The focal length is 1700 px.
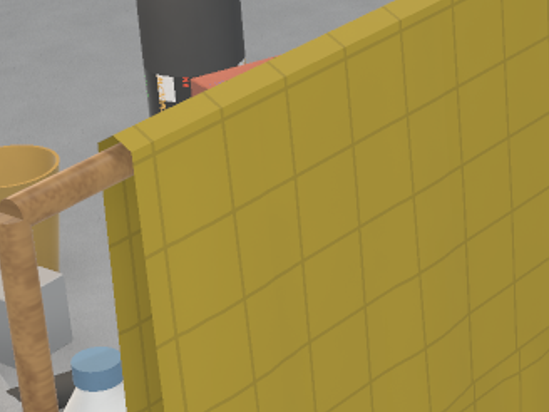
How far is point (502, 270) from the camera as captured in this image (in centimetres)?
72.4

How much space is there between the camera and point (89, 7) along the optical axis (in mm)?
2134

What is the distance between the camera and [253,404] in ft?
1.995

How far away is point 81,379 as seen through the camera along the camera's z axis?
0.980m

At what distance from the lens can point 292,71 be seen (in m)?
0.591

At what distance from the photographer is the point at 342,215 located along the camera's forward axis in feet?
2.063

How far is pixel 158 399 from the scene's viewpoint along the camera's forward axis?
0.599 m
